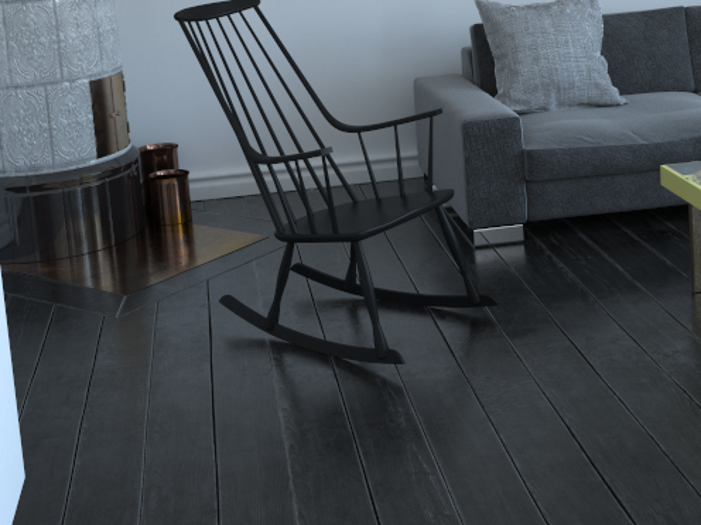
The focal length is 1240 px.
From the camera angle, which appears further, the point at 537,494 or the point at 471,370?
the point at 471,370

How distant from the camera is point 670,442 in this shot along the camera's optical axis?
10.0 ft

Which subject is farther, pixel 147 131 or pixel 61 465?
pixel 147 131

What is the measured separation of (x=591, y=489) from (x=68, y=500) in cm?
120

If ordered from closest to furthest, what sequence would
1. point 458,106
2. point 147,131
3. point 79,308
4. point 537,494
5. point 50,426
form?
point 537,494 < point 50,426 < point 79,308 < point 458,106 < point 147,131

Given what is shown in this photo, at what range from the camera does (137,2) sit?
17.4ft

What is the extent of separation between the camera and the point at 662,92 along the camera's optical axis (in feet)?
17.1

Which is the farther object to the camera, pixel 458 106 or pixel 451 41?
pixel 451 41

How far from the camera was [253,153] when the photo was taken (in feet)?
12.2

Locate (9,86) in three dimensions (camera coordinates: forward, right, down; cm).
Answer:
(468, -129, -66)

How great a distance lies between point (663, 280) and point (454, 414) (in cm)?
117

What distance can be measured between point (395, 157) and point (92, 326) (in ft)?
6.34

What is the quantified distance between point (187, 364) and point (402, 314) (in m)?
0.70

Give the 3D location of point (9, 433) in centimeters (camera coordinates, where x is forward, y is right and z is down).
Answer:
(273, -71, 35)

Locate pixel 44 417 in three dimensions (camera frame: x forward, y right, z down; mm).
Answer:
(3491, -822, 406)

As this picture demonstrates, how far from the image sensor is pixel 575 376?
11.4 ft

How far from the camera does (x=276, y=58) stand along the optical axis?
5.44 metres

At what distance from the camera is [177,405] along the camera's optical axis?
349cm

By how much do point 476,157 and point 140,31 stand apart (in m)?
1.72

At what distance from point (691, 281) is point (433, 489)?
1.46m

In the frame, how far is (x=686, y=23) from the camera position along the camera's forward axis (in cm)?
527

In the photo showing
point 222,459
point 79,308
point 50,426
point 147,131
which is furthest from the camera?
point 147,131

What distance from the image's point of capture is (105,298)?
4391 millimetres
